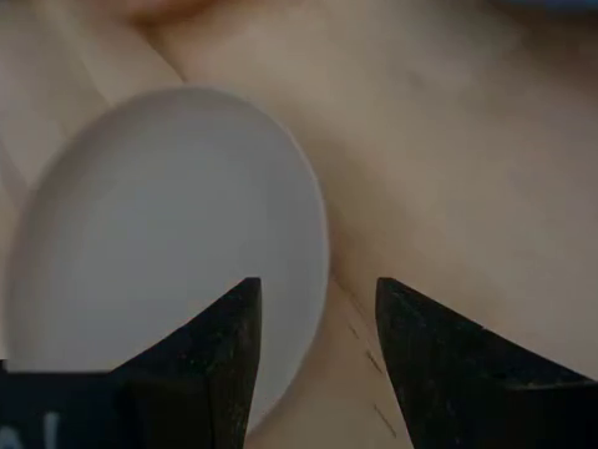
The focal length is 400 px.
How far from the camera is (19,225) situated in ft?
0.786

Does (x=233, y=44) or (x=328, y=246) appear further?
(x=233, y=44)

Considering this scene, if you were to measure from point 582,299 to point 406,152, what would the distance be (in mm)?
85

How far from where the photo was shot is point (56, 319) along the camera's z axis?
0.213m

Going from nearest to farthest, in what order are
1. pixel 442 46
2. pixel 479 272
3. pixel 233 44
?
pixel 479 272, pixel 442 46, pixel 233 44

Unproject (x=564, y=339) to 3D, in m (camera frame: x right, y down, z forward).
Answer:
(0.090, 0.039, 0.138)

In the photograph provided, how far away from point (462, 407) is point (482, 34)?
17.0cm

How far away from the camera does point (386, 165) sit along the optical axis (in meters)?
0.177

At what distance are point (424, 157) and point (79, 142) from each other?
0.205 meters

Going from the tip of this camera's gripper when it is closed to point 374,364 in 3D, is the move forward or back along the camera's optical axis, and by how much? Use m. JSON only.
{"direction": "forward", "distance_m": 0.045}

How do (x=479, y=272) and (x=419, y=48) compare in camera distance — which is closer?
(x=479, y=272)

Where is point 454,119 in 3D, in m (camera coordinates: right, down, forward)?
(0.066, -0.045, 0.173)

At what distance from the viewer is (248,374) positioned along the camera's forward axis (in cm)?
8.5

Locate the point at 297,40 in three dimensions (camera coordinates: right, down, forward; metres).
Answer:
(-0.001, -0.097, 0.213)

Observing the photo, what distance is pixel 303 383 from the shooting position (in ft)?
0.530

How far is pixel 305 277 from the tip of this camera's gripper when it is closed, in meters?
0.064

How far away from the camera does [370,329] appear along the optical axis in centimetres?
15.9

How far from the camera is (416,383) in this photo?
81 millimetres

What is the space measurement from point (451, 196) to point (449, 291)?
1.51 inches

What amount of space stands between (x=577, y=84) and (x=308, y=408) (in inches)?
6.54

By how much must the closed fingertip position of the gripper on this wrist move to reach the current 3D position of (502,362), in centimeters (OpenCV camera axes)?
(2.4, 0.1, -4.7)

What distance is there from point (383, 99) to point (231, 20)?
0.109m

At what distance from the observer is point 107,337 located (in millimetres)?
199

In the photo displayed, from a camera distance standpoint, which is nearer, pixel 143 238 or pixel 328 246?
pixel 328 246

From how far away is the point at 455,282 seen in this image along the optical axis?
0.154 m

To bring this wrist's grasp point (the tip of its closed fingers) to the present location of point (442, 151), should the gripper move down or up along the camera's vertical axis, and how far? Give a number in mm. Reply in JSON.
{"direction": "up", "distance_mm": 51}

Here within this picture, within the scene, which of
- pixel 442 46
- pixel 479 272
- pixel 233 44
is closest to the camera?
pixel 479 272
